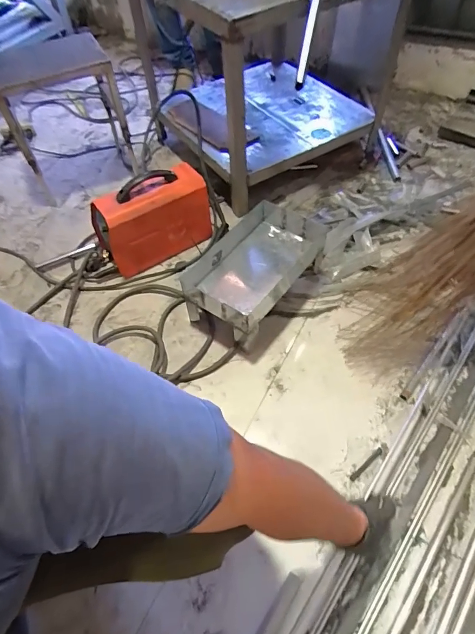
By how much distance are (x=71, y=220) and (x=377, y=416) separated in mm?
1171

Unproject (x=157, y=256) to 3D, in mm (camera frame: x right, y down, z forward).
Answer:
(-247, -181, 1218)

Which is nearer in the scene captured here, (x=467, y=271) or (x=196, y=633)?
(x=196, y=633)

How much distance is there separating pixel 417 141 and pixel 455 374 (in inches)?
40.17

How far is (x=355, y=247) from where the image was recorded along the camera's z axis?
119.5 cm

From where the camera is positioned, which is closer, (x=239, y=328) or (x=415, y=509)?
(x=415, y=509)

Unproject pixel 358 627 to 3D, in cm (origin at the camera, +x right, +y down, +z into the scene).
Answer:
(21.9, 55.8, 65.9)

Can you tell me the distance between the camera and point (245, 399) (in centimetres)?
93.9

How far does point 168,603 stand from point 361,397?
1.981 ft

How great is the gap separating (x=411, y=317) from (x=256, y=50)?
1.626 m

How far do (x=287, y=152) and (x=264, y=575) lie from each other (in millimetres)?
1204

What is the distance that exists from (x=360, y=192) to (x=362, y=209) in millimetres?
92

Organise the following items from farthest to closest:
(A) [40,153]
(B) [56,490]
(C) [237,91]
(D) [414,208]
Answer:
(A) [40,153], (D) [414,208], (C) [237,91], (B) [56,490]

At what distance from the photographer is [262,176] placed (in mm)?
1336

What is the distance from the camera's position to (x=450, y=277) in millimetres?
802

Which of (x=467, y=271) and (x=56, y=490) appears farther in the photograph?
(x=467, y=271)

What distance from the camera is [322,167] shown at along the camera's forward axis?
146.0cm

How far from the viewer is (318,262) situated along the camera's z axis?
1174mm

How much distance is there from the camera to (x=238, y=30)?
0.939 m

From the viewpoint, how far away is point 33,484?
0.193 metres

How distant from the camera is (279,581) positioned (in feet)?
2.324

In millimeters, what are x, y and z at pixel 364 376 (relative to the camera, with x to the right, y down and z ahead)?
(319, 150, 970)

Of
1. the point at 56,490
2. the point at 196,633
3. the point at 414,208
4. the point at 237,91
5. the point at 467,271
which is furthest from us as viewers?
the point at 414,208
